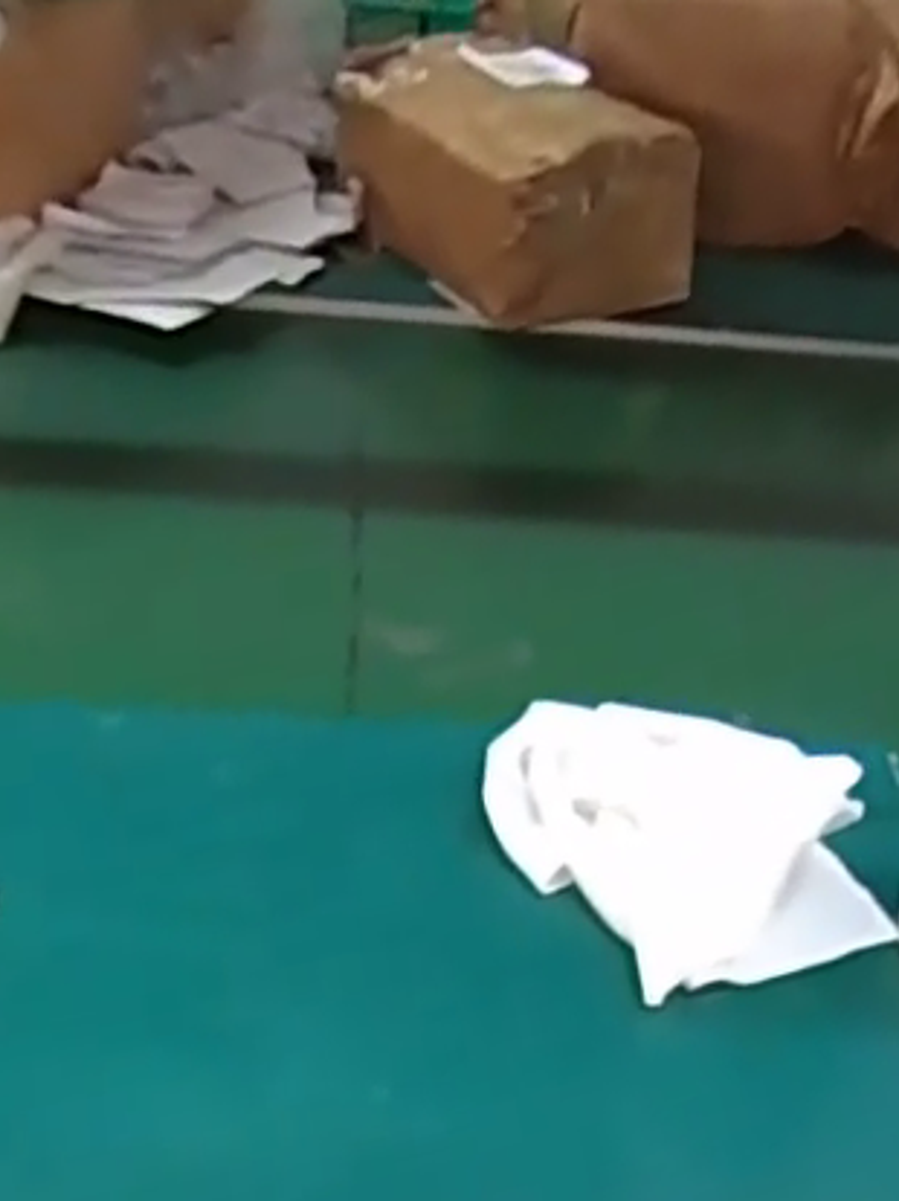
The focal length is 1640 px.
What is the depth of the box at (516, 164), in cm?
102.2
